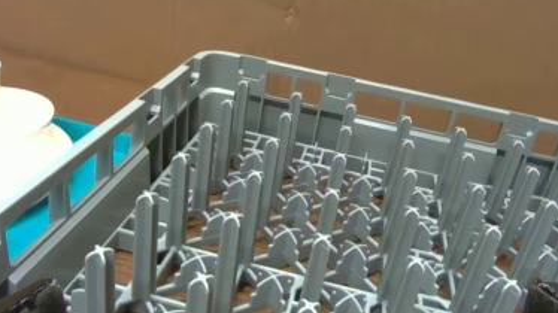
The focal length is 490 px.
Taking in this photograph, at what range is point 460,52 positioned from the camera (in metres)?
0.54

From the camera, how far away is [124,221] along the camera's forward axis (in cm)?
37.4

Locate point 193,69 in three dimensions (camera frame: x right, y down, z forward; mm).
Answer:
(-84, -86, 476)

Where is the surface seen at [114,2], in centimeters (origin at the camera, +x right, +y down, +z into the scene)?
(-21.5, -20.2, 62.9)

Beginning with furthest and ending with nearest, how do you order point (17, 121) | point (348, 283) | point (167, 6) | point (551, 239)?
point (167, 6), point (551, 239), point (17, 121), point (348, 283)

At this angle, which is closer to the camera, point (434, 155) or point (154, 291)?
point (154, 291)

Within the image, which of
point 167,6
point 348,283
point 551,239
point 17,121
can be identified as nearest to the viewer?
point 348,283

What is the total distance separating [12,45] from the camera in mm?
701

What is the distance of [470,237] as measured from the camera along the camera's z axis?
36.6cm

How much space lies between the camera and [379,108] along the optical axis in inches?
20.60

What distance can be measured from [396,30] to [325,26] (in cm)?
8.2

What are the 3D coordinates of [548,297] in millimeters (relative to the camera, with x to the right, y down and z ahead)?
(49, 25, 87)

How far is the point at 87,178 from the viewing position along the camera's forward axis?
1.253 feet

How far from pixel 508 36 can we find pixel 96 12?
51.4cm

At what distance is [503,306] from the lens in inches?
10.28

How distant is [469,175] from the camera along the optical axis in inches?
19.23

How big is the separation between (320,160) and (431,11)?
0.21m

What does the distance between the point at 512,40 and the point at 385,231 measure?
272mm

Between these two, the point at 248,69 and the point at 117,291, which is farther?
the point at 248,69

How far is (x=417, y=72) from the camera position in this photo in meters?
0.56

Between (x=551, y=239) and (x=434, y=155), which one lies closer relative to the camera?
(x=551, y=239)

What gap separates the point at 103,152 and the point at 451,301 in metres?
0.26

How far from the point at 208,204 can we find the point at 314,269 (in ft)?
0.48
